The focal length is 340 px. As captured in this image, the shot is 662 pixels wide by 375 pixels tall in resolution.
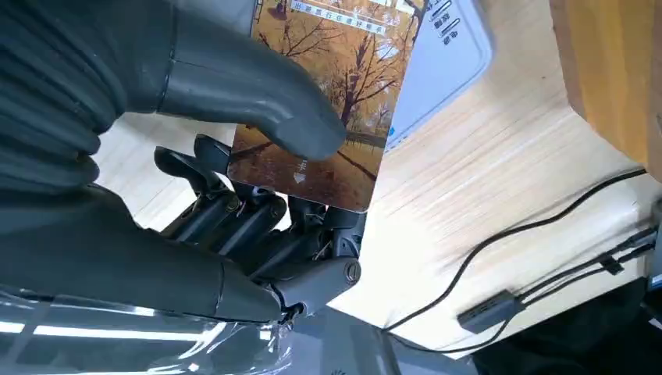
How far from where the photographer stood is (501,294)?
0.381 meters

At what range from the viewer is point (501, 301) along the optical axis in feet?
1.232

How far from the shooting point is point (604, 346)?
1.674 feet

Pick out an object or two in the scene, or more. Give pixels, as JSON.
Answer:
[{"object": "white sensor", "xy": [449, 58]}, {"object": "card", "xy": [361, 87]}]

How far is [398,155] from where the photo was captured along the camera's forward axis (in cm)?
20.4

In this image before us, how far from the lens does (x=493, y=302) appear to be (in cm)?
38.1
